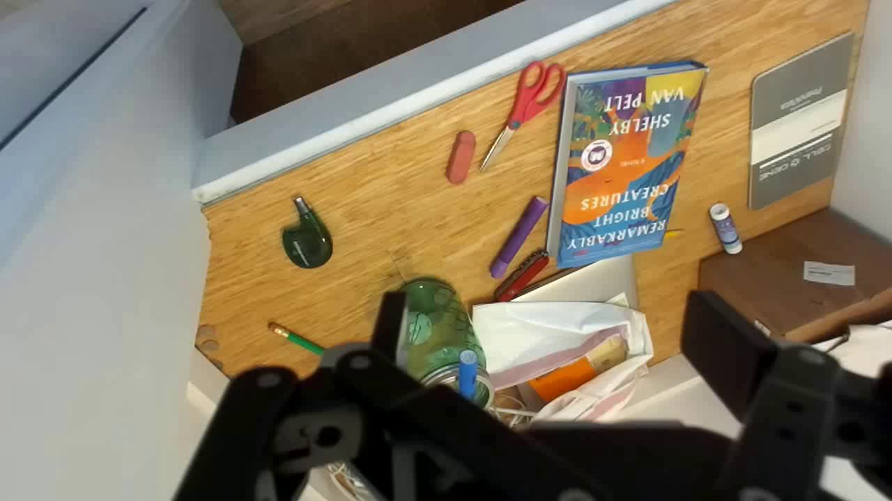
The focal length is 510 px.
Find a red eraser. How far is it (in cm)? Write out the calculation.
Location: (460, 156)
Edge pixels: (453, 183), (469, 131)
Span in the image = sqrt((469 - 453)^2 + (183 - 131)^2) = 54 px
Real span: about 5.9 cm
Distance from the camera = focal length * real span / span in the image = 510 * 5.9 / 54 = 55.7 cm
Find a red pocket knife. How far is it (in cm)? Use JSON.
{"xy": [522, 276], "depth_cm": 67.2}
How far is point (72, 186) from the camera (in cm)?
32.3
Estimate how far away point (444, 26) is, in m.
1.21
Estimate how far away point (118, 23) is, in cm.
58.8
